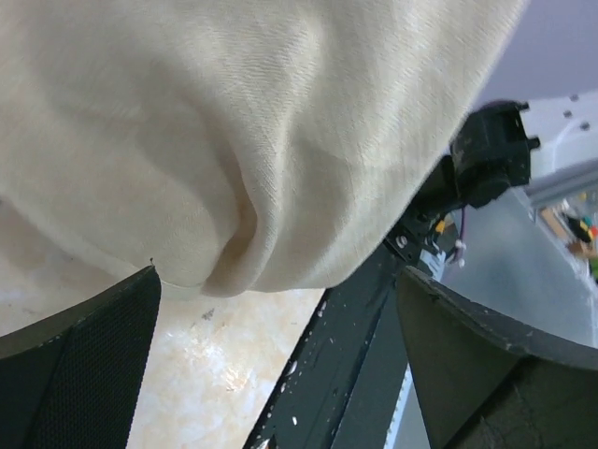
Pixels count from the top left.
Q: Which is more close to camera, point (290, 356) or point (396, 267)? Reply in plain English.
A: Looking at point (290, 356) and point (396, 267), what sits nearer the lens is point (290, 356).
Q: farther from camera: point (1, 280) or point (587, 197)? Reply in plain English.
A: Between point (1, 280) and point (587, 197), the one lying at greater depth is point (587, 197).
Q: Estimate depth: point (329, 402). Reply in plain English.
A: The distance from the camera to point (329, 402) is 34.2 centimetres.
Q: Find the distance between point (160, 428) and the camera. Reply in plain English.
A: Looking through the camera, point (160, 428) is about 25.5 centimetres away.
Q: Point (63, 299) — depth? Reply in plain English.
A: Along the camera's viewing axis, point (63, 299) is 24.4 centimetres out.
